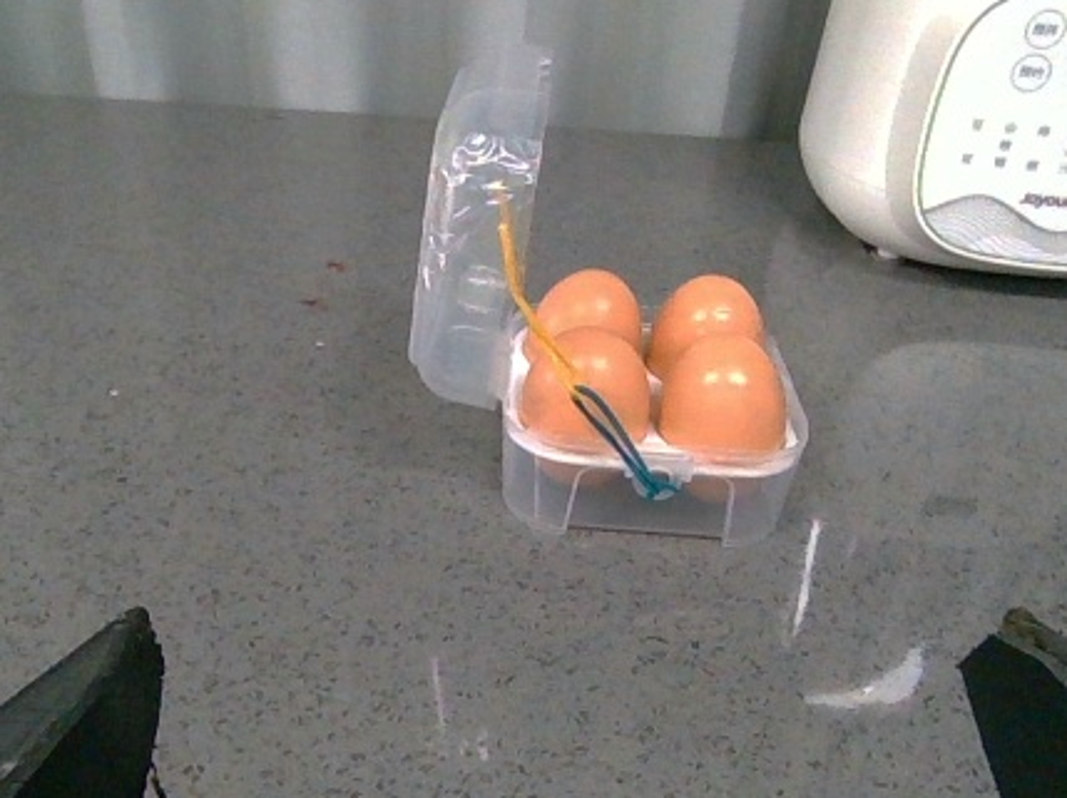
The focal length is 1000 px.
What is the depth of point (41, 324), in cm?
44.1
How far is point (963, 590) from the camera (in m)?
0.31
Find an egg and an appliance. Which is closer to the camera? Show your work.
Egg: pixel (712, 304), depth: about 34.5 cm
Appliance: pixel (1043, 80), depth: about 45.0 cm
Comparison: 34.5 < 45.0
Answer: egg
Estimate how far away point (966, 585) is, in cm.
31.7
